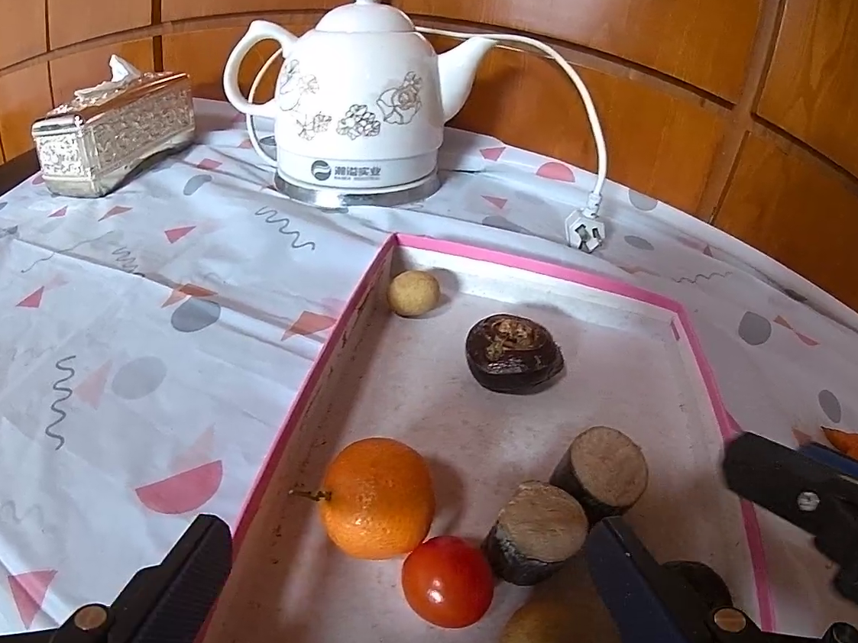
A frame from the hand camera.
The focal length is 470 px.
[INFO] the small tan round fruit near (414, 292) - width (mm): 28
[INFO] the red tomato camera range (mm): 132
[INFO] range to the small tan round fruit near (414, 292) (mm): 243
